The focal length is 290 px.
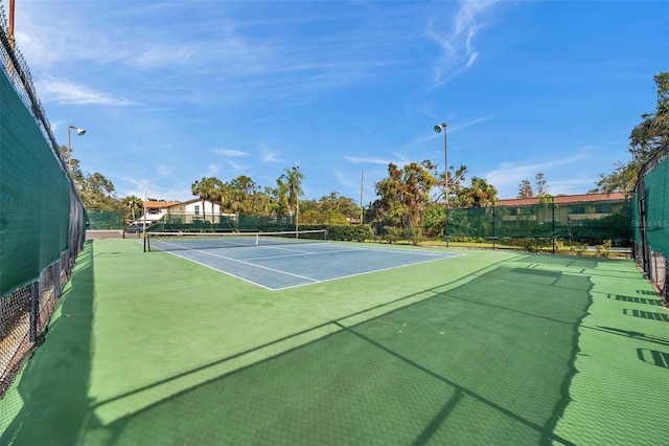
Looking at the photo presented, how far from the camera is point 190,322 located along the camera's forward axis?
392 cm

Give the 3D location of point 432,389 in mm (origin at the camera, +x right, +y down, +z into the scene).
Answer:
(793, 1353, 2359)

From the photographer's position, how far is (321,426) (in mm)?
1937

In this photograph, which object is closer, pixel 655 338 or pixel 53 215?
pixel 655 338

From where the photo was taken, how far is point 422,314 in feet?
14.1

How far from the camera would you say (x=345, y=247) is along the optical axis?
1639 cm

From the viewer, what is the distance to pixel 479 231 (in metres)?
15.9

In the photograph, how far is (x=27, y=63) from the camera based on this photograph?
2.87 meters

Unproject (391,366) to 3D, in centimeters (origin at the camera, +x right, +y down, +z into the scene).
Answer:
(54, 136, 274)

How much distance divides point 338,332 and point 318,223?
24.3 m

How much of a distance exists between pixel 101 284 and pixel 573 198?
46581 mm

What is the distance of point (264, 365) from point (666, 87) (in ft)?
83.5

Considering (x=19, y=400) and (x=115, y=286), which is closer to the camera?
(x=19, y=400)

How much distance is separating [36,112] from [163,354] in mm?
3280

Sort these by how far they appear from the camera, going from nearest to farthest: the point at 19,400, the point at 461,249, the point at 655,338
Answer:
the point at 19,400 → the point at 655,338 → the point at 461,249

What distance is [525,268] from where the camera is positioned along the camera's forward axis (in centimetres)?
884

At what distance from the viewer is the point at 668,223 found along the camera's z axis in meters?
4.13

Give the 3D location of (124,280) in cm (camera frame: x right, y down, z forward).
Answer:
(-496, 135, 688)

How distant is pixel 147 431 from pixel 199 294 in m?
3.84

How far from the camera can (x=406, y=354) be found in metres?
3.00

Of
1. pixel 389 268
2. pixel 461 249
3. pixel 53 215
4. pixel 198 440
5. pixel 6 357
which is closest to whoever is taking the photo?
pixel 198 440

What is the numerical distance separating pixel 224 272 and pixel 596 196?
44.6m

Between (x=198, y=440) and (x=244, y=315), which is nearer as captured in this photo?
(x=198, y=440)
